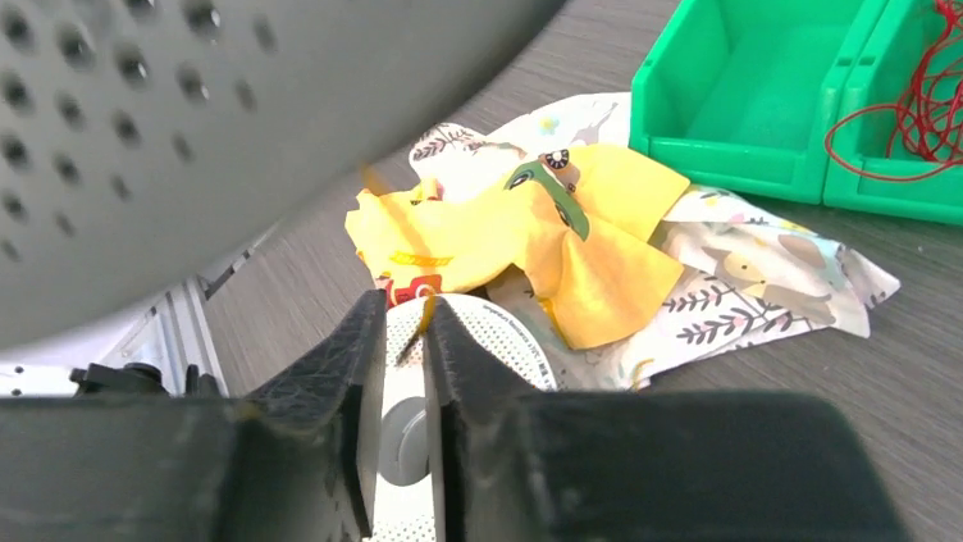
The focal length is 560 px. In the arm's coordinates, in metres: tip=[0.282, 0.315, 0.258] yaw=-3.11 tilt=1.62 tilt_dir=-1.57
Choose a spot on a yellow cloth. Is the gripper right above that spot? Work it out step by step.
Yellow cloth: at (441, 246)
Going straight down, the gripper lands at: (647, 530)
Error right in the image ≈ -0.094 m
Error up in the image ≈ 0.219 m
Image right, in the arm's axes = (cos(yaw), sin(yaw)) = (cos(-3.11), sin(-3.11)) = (-1.000, -0.032)
Image up, in the arm's axes = (-sin(yaw), cos(yaw)) = (0.032, -1.000)
Move = error right · image right + error up · image up = -0.094 · (-1.000, -0.032) + 0.219 · (0.032, -1.000) = (0.101, -0.216) m
Target = tip + move = (0.282, 0.315) + (0.101, -0.216) = (0.383, 0.099) m
Length of the move = √(0.101² + (-0.216)²) = 0.238 m
Lined up (within 0.02 m)? 0.238 ≥ 0.02, so no
